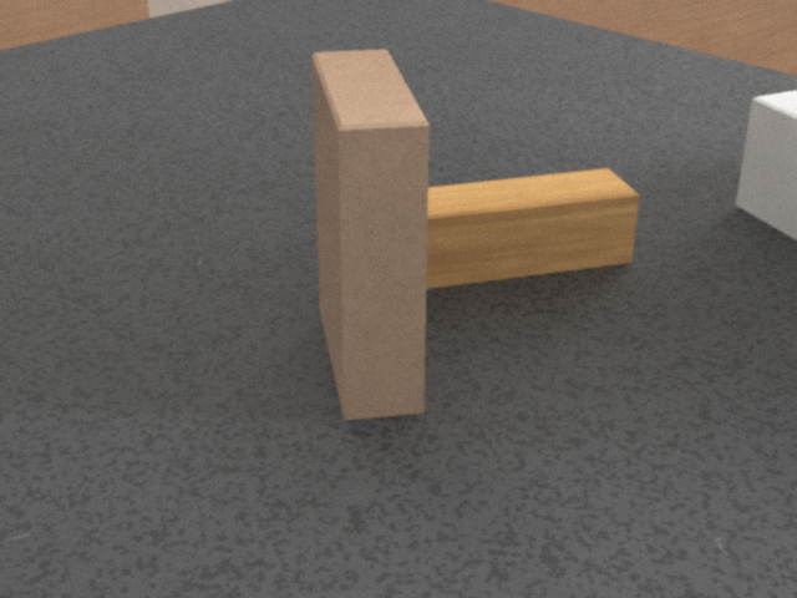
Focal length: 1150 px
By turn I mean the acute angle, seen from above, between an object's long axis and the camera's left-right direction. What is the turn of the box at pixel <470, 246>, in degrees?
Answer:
16
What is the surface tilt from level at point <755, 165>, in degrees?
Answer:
90
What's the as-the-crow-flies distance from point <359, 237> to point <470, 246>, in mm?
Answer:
78
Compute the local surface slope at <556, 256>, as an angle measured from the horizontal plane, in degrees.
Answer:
90
